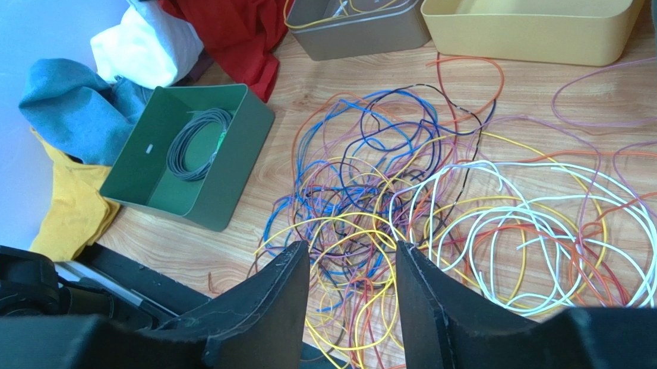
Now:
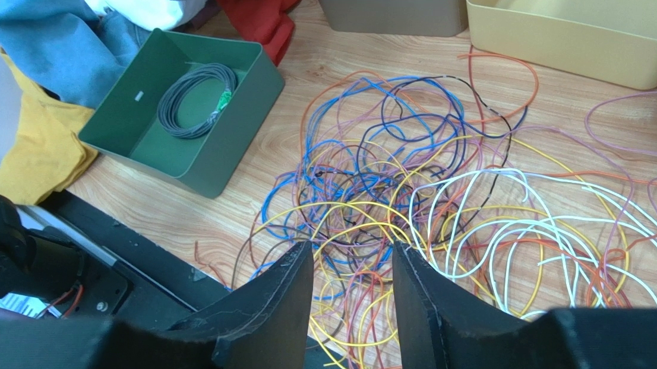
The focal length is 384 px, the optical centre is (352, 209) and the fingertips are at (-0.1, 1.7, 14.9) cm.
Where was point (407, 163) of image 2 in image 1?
[389, 171]
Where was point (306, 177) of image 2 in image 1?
[300, 198]
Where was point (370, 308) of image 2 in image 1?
[367, 312]
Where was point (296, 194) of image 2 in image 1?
[292, 216]
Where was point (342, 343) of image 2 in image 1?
[344, 349]
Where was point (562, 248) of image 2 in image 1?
[539, 230]
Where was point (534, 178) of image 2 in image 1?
[509, 167]
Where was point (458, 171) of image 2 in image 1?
[436, 171]
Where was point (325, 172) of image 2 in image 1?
[315, 191]
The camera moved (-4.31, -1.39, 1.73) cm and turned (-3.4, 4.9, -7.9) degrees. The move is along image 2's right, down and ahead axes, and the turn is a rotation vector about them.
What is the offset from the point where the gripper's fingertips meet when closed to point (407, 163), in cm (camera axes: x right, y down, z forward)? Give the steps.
In image 1: (389, 171)
Lens distortion: small
With the camera's turn undone = (389, 171) rotated by (3.4, -4.9, 7.9) degrees = (363, 151)
Shift in x = 363 − 407 = -44 px
Pixels from centre = 363 − 352 = 11 px
Depth = (focal length × move right − pixels from centre × move ahead) ÷ shift = (384 × (-4.31) − 11 × 1.73) ÷ (-44) = (-1655.04 − 19.03) ÷ (-44) = -1674.07 ÷ (-44) = 38.0 cm
Right of the camera = (x − centre x) × depth ÷ focal length = (407 − 352) × 38.0 ÷ 384 = 5.4 cm
Down from the camera = (y − centre y) × depth ÷ focal length = (163 − 209) × 38.0 ÷ 384 = -4.6 cm
Offset = (right, down, depth) − fingertips = (5.4, -4.6, 38.0) − (-0.1, 1.7, 14.9) = (5.5, -6.3, 23.1) cm
If I closed now, would that point be between the fingertips? no
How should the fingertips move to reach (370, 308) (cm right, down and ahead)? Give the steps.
In image 1: (367, 312)
Lens distortion: small
With the camera's turn undone = (367, 312) rotated by (3.4, -4.9, 7.9) degrees = (322, 287)
Shift in x = 322 − 370 = -48 px
Pixels from centre = 322 − 352 = -30 px
Depth = (focal length × move right − pixels from centre × move ahead) ÷ shift = (384 × (-4.31) − (-30) × 1.73) ÷ (-48) = (-1655.04 − (-51.9)) ÷ (-48) = -1603.14 ÷ (-48) = 33.4 cm
Right of the camera = (x − centre x) × depth ÷ focal length = (370 − 352) × 33.4 ÷ 384 = 1.6 cm
Down from the camera = (y − centre y) × depth ÷ focal length = (308 − 209) × 33.4 ÷ 384 = 8.6 cm
Offset = (right, down, depth) − fingertips = (1.6, 8.6, 33.4) − (-0.1, 1.7, 14.9) = (1.7, 6.9, 18.5) cm
If I closed now, would that point be between the fingertips? no
